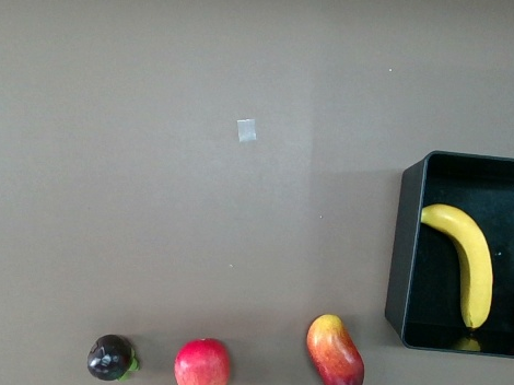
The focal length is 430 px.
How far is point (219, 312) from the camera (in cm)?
61.8
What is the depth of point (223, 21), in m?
0.580
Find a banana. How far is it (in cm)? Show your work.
Pixel: (453, 222)
Opposite edges: (442, 204), (488, 313)
Apparent size = √((488 - 442)² + (313 - 204)²) = 118 px
Actual size ≈ 16.3 cm
Distance = focal length · actual size / apparent size = 430 · 16.3 / 118 = 59.4 cm
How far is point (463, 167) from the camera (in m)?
0.549
